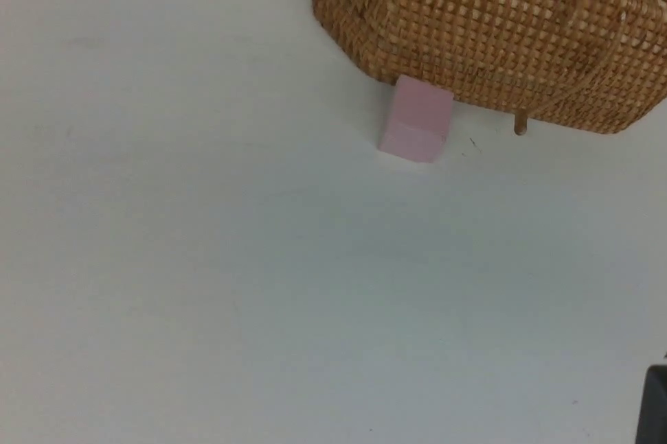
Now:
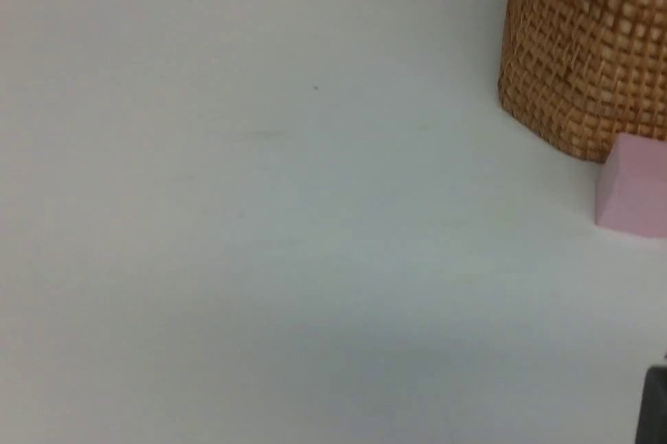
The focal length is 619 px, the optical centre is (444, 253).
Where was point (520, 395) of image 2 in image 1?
[298, 286]
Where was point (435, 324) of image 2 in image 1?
[236, 228]
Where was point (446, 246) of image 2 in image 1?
[252, 157]
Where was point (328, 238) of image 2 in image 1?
[145, 146]
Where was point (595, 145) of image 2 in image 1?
[388, 72]
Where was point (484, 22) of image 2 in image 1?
out of view
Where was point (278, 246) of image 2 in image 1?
[98, 153]
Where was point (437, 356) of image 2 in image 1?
[236, 256]
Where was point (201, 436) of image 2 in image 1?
[43, 320]
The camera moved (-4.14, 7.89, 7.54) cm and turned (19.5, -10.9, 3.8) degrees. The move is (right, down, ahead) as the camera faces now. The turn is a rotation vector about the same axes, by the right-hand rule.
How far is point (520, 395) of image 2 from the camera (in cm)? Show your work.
In image 1: (298, 286)
Lens distortion: small
Without the rotation = (298, 286) rotated by (-19.5, 10.9, -3.8) degrees = (422, 513)
Disparity in y = 513 - 395 = 118 px
Pixels from centre = 513 - 253 = 260 px
Depth = (focal length · move down - pixels from centre · move ahead) / disparity = (619 · 7.89 - 260 · 7.54) / 118 = (4883.91 - 1960.4) / 118 = 2923.51 / 118 = 24.8 cm
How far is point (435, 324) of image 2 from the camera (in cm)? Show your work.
In image 1: (236, 228)
Lens distortion: small
Without the rotation = (236, 228) rotated by (-19.5, 10.9, -3.8) degrees = (361, 452)
Disparity in y = 452 - 324 = 128 px
Pixels from centre = 452 - 253 = 199 px
Depth = (focal length · move down - pixels from centre · move ahead) / disparity = (619 · 7.89 - 199 · 7.54) / 128 = (4883.91 - 1500.46) / 128 = 3383.45 / 128 = 26.4 cm
